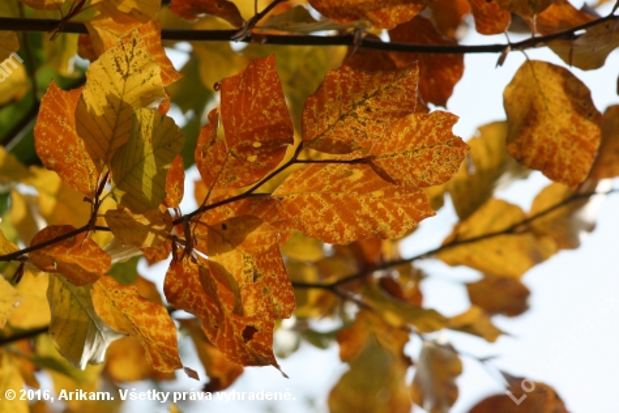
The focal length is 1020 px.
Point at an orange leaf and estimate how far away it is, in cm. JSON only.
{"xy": [350, 204], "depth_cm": 43.9}
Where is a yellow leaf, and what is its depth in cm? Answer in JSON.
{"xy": [116, 96], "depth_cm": 40.6}
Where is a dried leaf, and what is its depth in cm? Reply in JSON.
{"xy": [551, 122], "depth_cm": 51.7}
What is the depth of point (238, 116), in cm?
42.4
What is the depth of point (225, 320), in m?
0.43
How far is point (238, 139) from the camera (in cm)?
42.7
